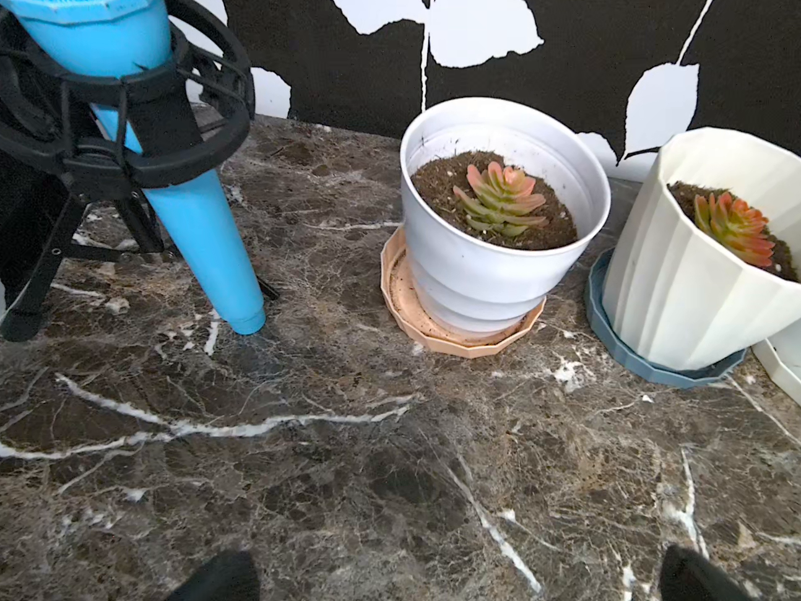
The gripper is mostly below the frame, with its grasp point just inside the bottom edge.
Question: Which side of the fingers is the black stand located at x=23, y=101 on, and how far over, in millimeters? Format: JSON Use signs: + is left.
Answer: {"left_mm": 151}

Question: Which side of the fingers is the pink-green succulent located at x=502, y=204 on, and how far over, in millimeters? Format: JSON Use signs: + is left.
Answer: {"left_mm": -29}

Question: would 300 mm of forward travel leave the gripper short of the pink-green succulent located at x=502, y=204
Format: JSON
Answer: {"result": false}

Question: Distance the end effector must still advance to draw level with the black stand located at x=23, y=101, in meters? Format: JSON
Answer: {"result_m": 0.101}

